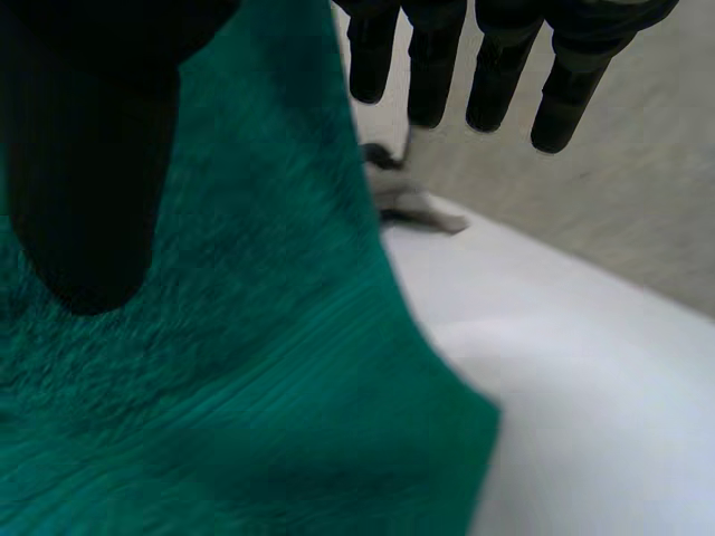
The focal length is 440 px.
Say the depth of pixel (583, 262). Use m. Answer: 0.554m
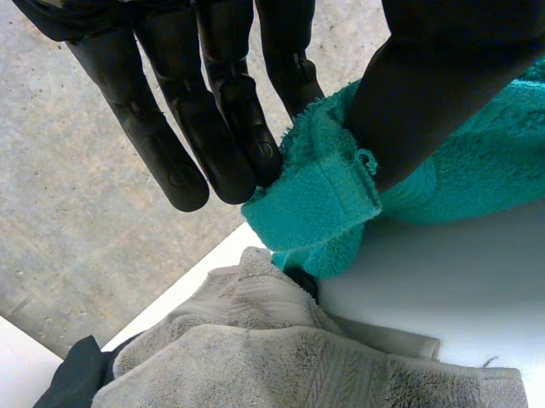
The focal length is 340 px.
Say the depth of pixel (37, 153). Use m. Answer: 0.471m
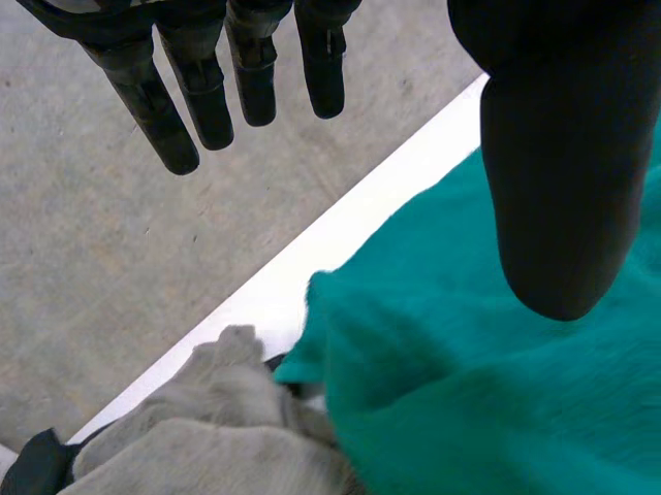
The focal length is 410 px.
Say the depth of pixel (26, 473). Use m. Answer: 0.391m
